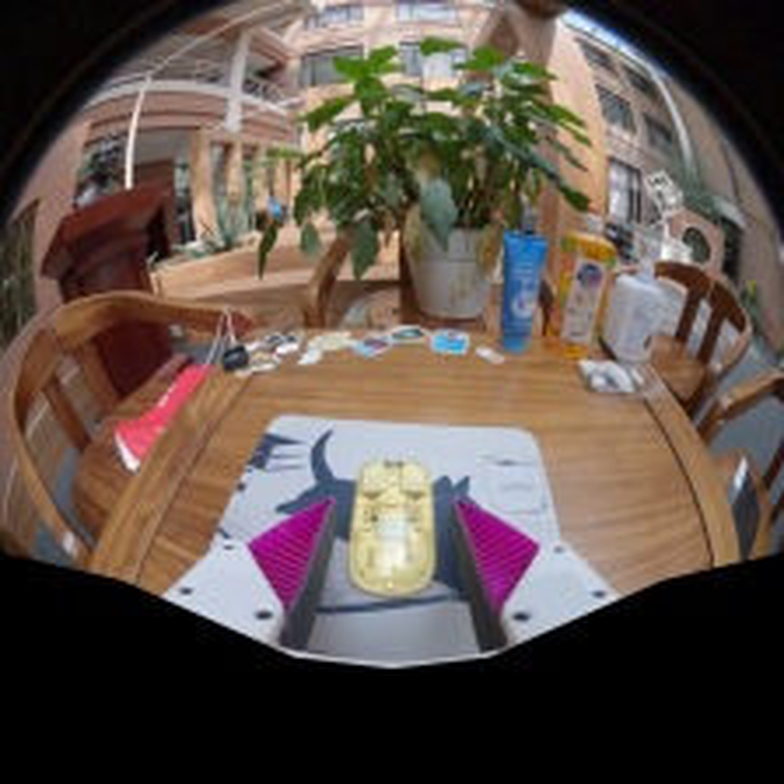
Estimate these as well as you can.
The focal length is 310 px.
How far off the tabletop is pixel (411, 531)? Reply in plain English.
Relative to the tabletop, the height of pixel (411, 531) is 2cm.
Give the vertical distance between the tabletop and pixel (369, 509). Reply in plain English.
Pixel (369, 509) is 2cm above the tabletop.
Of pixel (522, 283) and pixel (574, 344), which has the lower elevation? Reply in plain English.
Of pixel (522, 283) and pixel (574, 344), pixel (574, 344) is lower.
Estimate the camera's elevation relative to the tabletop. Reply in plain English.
The camera is 20cm above the tabletop.
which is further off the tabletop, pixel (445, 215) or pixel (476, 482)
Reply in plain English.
The one that's higher is pixel (445, 215).
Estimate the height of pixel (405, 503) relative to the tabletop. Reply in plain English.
Pixel (405, 503) is 2cm above the tabletop.
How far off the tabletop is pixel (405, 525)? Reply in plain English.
Measured up from the tabletop, pixel (405, 525) is at 2cm.
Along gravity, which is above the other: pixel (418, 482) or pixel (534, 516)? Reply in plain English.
Of pixel (418, 482) and pixel (534, 516), pixel (418, 482) is higher.
